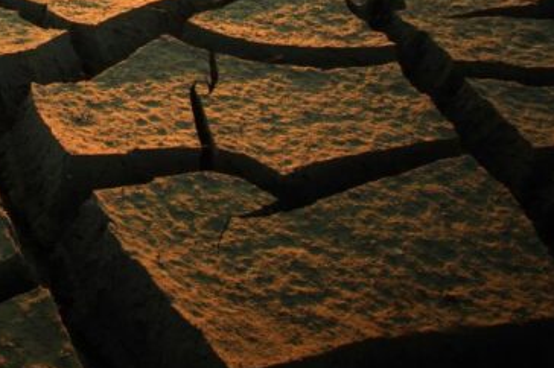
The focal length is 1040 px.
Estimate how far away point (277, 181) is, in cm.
85.4
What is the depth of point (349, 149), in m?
0.884
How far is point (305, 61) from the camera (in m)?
1.003
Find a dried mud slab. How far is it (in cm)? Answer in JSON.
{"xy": [244, 140], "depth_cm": 88.7}
